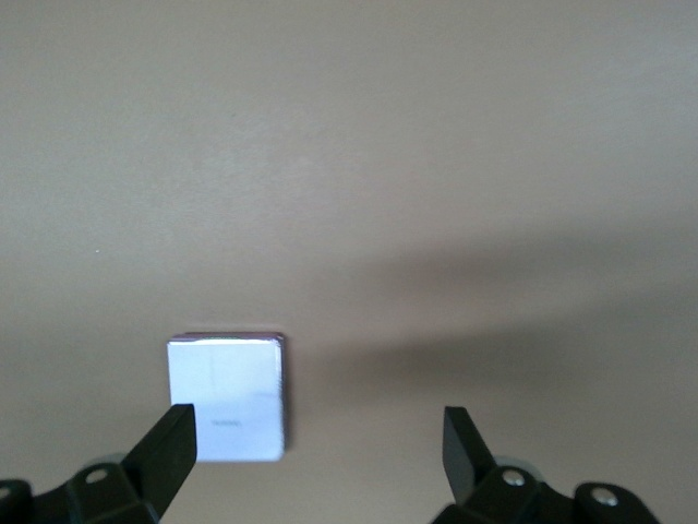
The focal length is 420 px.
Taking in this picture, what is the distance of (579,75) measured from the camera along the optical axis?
0.850 ft

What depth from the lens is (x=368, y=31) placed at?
0.263 metres

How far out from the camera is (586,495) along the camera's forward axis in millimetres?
97

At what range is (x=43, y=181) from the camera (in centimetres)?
28.6

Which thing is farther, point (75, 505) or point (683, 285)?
point (683, 285)

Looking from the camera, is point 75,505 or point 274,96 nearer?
point 75,505

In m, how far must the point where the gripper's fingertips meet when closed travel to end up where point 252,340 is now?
0.127

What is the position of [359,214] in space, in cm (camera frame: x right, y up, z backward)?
(0.5, 3.2, -27.7)

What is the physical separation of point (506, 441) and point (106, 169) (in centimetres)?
33.0

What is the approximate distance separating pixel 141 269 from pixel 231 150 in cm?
10.4

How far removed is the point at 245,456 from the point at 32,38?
312mm

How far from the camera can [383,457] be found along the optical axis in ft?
0.971

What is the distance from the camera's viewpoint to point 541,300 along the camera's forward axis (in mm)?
277

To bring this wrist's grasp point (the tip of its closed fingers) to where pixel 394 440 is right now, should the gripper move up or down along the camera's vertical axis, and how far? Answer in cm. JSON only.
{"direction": "down", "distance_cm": 6.4}

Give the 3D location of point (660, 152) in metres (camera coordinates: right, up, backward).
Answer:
(0.193, 0.070, -0.262)

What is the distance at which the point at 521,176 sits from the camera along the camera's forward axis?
268 mm

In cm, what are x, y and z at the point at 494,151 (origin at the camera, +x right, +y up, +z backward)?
(9.1, 7.1, -26.7)

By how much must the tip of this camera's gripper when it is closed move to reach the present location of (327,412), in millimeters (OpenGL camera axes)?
(-6, -44, -131)

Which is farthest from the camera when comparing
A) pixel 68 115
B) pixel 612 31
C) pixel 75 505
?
pixel 68 115

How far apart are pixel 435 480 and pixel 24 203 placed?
1.134ft

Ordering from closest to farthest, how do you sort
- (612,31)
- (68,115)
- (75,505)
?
(75,505) → (612,31) → (68,115)

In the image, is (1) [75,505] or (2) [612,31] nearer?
(1) [75,505]

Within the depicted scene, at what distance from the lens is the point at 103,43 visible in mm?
273

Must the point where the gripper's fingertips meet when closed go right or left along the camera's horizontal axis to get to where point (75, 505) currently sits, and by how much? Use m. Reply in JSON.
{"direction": "left", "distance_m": 0.053}

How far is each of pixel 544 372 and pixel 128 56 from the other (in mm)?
346

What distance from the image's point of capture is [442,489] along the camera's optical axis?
11.67 inches

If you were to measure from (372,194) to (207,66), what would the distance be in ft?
0.444
